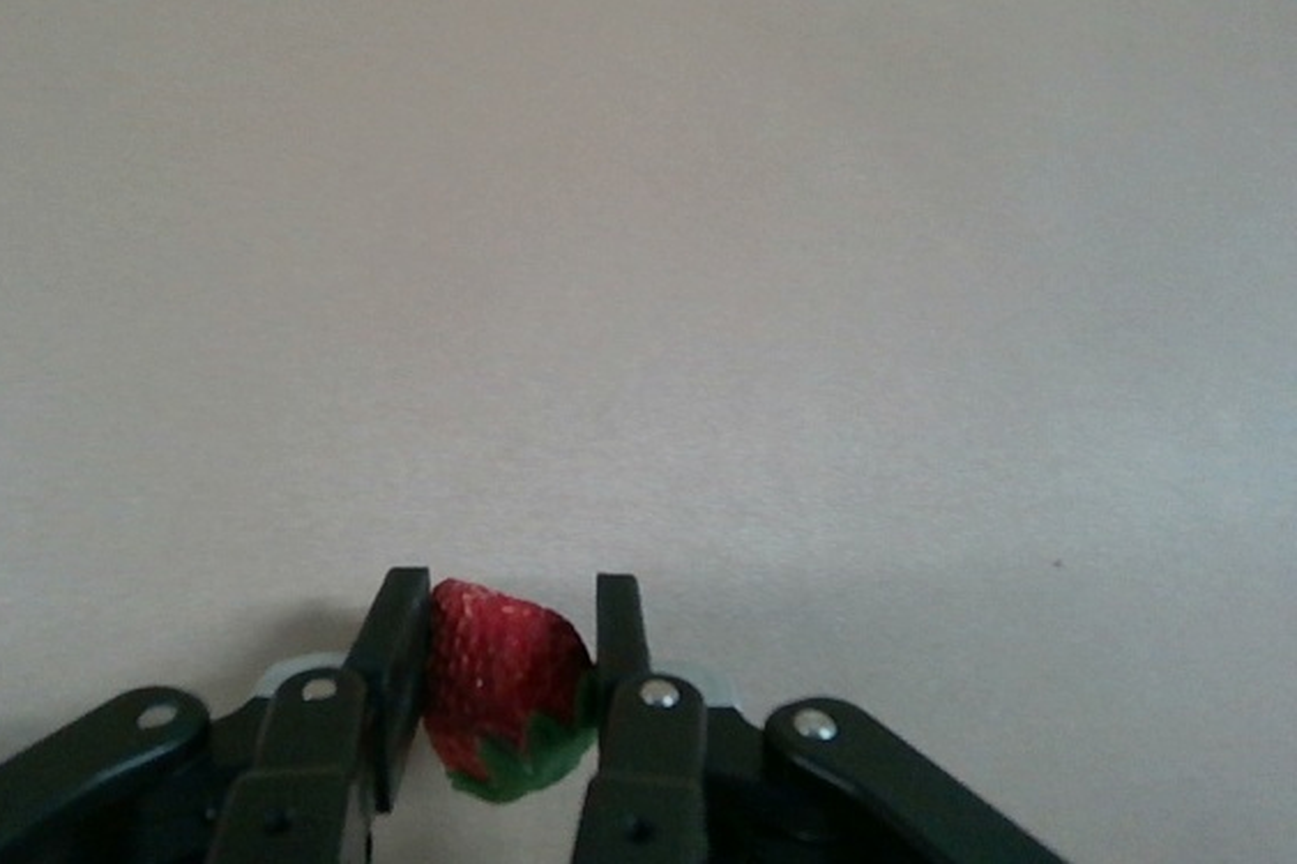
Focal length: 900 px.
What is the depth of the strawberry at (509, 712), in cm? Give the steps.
Physical size ≈ 3.1 cm
Edges: (504, 801), (516, 599)
Apparent size = √((516 − 504)² + (801 − 599)²) = 202 px
Depth = focal length × physical size ÷ apparent size = 900 × 3.1 ÷ 202 = 13.8 cm
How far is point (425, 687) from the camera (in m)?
0.146
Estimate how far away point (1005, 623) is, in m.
0.230
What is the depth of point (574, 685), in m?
0.142
